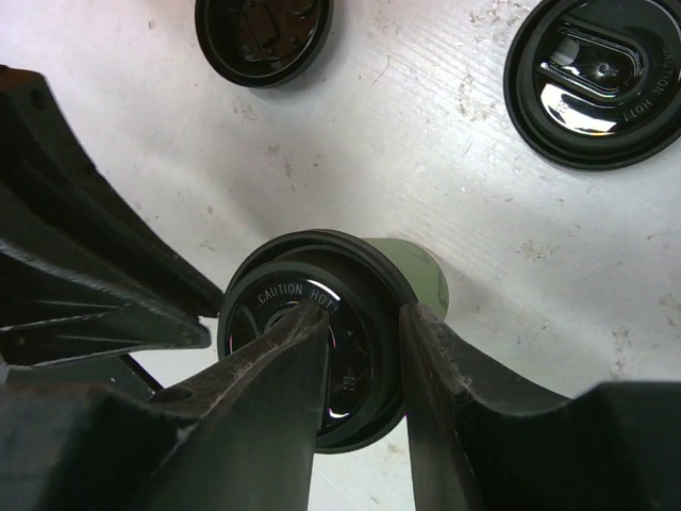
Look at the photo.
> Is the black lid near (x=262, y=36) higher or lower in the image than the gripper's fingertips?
The black lid near (x=262, y=36) is higher in the image.
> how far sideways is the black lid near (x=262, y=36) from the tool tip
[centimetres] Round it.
It comes to 6 centimetres left.
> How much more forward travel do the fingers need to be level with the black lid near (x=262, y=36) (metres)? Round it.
The black lid near (x=262, y=36): 0.21 metres.
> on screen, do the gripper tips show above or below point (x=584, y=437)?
The gripper tips appear above point (x=584, y=437) in the photo.
